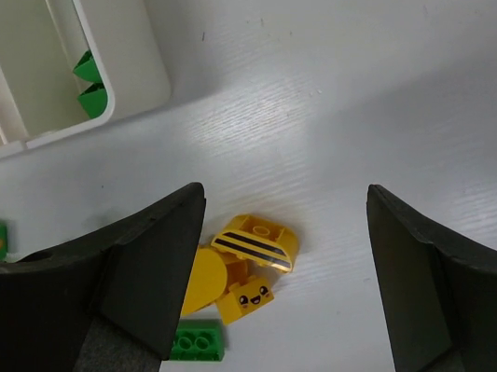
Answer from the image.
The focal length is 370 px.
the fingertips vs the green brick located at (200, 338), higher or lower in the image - Higher.
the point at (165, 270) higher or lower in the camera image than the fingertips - Lower.
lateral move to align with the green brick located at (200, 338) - Left 80 millimeters.
